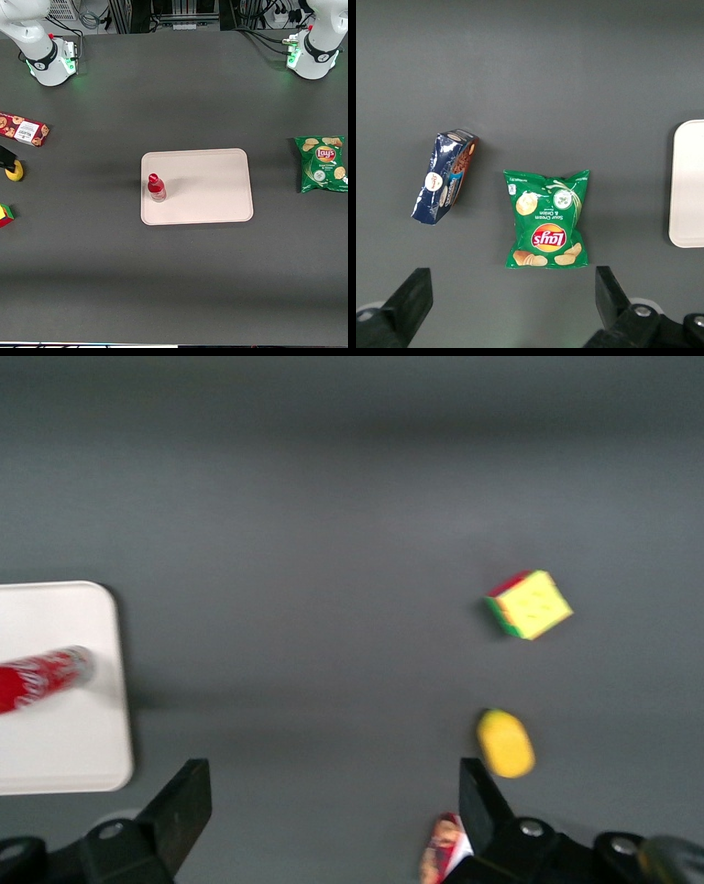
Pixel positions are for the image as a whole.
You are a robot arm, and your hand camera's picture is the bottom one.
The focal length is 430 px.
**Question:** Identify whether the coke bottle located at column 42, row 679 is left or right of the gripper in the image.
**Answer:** Left.

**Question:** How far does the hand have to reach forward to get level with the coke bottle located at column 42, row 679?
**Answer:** 276mm.

